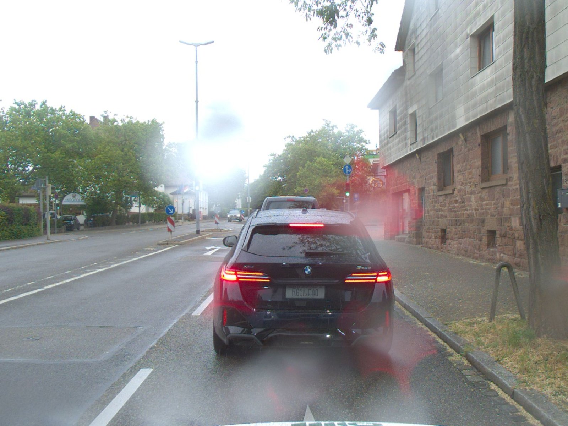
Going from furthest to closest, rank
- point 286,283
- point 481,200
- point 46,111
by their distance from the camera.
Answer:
1. point 46,111
2. point 481,200
3. point 286,283

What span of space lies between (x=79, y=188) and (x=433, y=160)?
49.9 meters

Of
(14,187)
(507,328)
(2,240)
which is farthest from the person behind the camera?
(14,187)

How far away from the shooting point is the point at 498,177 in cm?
1447

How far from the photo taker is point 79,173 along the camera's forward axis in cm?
5499

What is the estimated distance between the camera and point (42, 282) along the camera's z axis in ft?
39.6

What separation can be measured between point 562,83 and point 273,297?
333 inches

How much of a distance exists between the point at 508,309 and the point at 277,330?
4129 millimetres

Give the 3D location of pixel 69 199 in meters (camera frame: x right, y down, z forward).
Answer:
(-20.79, -1.25, 56.62)

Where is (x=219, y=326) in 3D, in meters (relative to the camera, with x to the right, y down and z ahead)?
(-0.59, 0.99, 5.29)

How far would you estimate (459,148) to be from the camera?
16.9 meters

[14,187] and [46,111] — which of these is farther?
[46,111]

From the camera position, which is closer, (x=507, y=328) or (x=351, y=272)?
(x=351, y=272)

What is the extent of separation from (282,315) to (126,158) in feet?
175

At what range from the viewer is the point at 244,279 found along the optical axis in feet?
17.5

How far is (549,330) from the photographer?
5529 mm

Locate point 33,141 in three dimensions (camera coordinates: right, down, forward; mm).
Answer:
(-23132, -6333, 53871)

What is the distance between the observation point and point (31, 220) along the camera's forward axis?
33.9m

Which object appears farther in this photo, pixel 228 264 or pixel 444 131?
pixel 444 131

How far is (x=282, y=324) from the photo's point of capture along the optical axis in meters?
5.22

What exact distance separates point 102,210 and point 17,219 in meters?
25.8

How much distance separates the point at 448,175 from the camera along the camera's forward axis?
18.6m

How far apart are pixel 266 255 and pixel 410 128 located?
681 inches
